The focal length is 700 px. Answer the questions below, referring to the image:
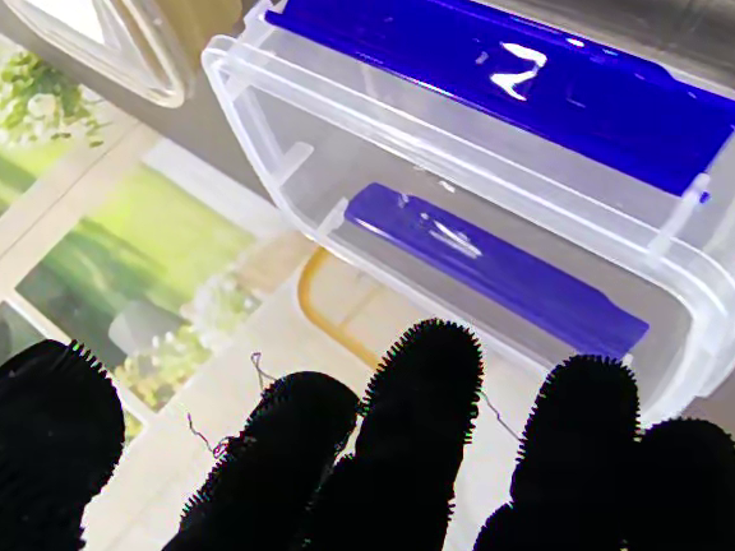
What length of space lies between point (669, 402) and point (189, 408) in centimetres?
37.1

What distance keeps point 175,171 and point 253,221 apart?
93mm

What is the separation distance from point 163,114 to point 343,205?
0.31 m

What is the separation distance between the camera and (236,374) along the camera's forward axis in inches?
21.46

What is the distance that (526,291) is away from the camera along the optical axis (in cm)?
32.6

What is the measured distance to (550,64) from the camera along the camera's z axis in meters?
0.21

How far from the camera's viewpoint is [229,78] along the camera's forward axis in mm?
269

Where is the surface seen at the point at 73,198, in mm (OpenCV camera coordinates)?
(-276, -72, 626)

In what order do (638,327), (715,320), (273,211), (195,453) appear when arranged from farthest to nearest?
(273,211) > (195,453) > (638,327) > (715,320)

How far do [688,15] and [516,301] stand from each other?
0.478ft

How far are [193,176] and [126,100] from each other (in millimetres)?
103

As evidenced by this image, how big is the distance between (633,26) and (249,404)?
396 mm

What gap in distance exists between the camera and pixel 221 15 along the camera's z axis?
1.152ft

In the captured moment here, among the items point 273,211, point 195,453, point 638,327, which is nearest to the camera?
point 638,327

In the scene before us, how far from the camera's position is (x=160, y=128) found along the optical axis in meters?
0.64

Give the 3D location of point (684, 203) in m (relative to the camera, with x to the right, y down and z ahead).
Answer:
(0.082, -0.019, 0.196)

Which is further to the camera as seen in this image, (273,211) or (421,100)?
(273,211)

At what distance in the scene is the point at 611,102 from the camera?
20.5 centimetres

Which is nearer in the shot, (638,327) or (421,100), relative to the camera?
(421,100)

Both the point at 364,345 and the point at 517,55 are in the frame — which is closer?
the point at 517,55

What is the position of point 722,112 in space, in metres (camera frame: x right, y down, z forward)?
(0.090, -0.042, 0.195)

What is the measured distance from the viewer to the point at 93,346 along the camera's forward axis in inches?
21.86

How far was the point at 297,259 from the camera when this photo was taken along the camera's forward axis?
1.960 feet
